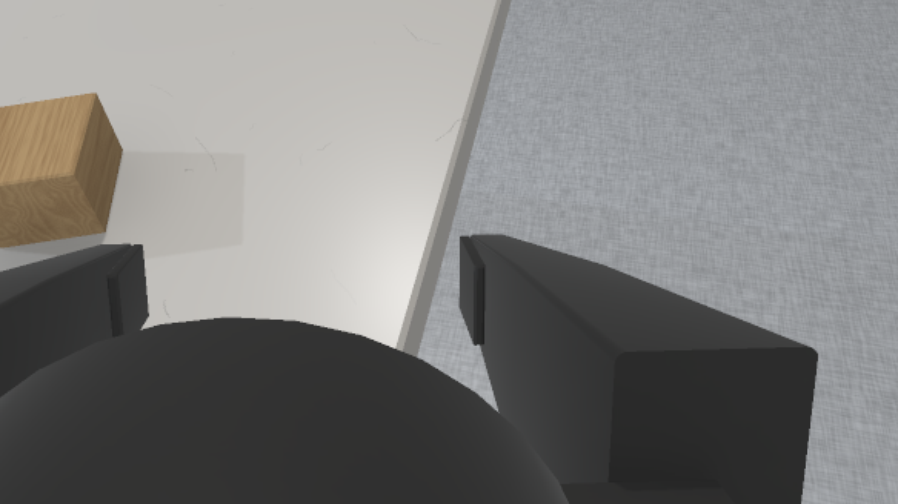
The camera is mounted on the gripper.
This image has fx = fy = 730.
Operator: Sideways, where's the spot at [240, 272] compared to the fingertips? I need it in millimeters.
Robot: left by 29
Operator: my fingertips and the block seen at [45, 171], less than 71mm apart?
Robot: no
Operator: Looking down the gripper's axis, how far ahead of the tips is the spot at [408, 157]? I need it in millimeters. Just the number.
Robot: 144
Operator: left/right distance from the fingertips to the spot at [408, 157]
I need it in millimeters.
Robot: right by 35
Operator: The spot at [240, 272]: still ahead of the fingertips after they advance 200mm in the direction they face?
Robot: no
